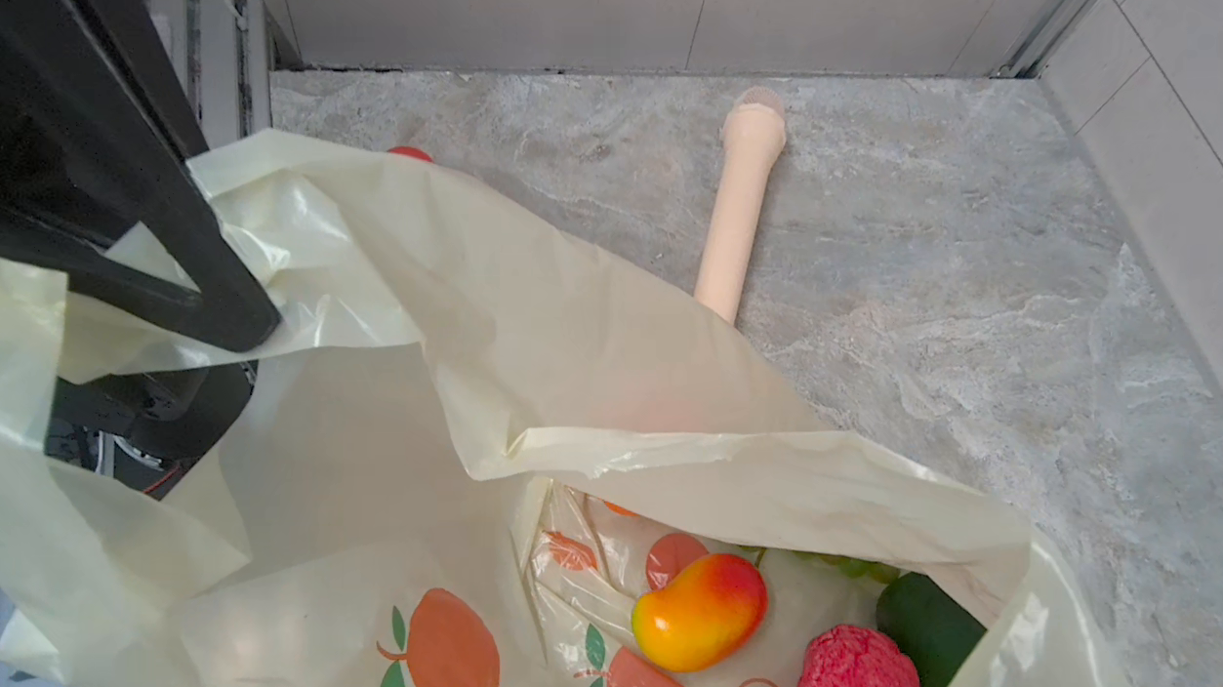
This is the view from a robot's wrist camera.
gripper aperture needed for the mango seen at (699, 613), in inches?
1.9
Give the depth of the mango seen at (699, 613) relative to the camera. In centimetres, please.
34.4
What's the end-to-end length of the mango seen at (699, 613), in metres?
0.074
